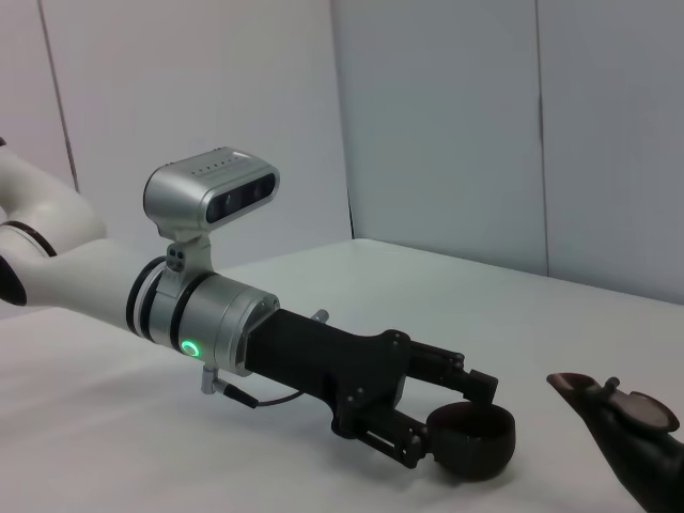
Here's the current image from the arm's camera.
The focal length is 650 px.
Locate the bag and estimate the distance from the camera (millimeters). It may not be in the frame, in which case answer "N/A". N/A
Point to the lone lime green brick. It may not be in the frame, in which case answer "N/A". N/A
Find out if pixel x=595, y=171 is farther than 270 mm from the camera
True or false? True
